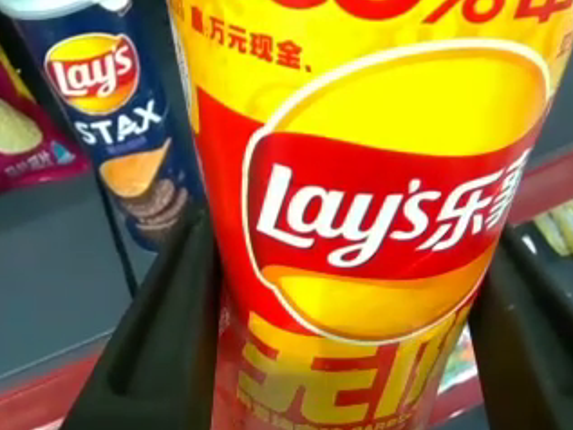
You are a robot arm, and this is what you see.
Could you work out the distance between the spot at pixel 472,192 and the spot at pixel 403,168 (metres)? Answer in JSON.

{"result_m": 0.011}

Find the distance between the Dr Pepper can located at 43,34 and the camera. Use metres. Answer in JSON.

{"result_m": null}

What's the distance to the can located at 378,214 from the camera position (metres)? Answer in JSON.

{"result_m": 0.073}

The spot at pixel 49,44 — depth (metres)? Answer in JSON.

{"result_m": 0.299}

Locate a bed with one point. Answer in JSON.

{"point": null}

